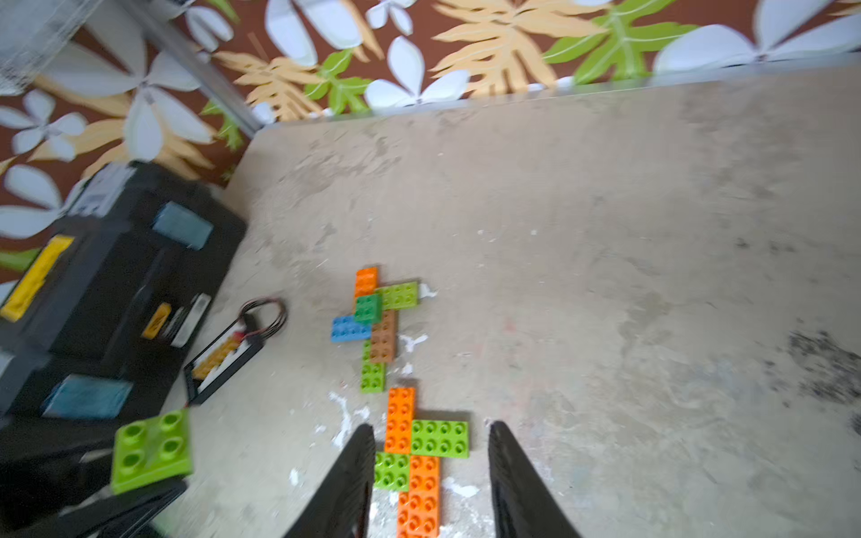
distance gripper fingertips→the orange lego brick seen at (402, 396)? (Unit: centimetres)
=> 28 centimetres
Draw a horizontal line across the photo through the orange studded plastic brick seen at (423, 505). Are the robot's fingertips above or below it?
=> above
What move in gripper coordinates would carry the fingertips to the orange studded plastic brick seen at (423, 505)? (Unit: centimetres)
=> 1 centimetre to the left; 25 centimetres down; 11 centimetres forward
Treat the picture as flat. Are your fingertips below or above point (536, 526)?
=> above
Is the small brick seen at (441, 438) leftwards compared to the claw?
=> no
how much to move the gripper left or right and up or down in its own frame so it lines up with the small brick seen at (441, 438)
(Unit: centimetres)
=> 1 centimetre right; 21 centimetres down
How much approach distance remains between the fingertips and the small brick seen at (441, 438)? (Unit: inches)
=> 6 inches
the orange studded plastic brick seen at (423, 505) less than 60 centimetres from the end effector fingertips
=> yes
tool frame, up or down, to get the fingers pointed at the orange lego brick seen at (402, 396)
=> down
